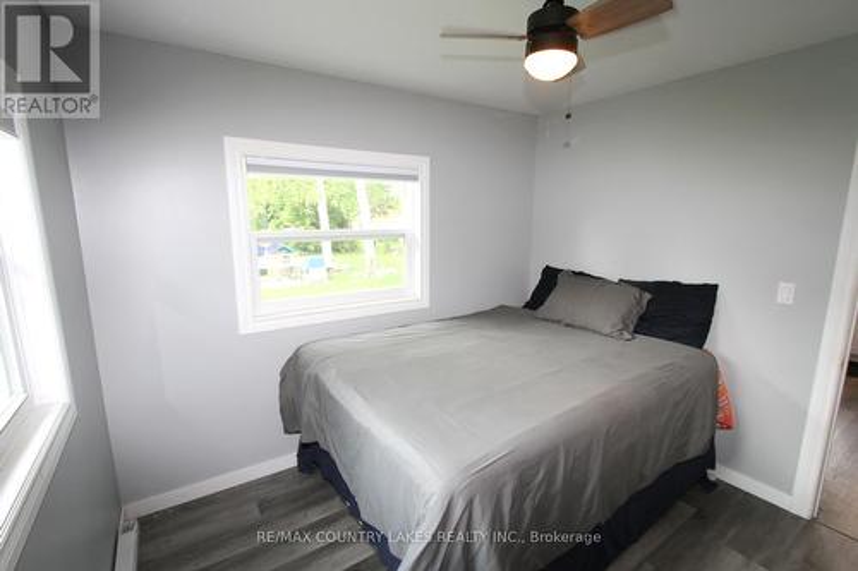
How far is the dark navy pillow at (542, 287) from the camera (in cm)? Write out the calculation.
Edge pixels: (554, 266), (532, 310)
Real size: about 38.2 cm
Apparent size = sqrt((554 - 532)^2 + (310 - 266)^2) = 49 px
Focal length: about 390 px
Distance from the camera = focal length * real size / apparent size = 390 * 38.2 / 49 = 304.0 cm
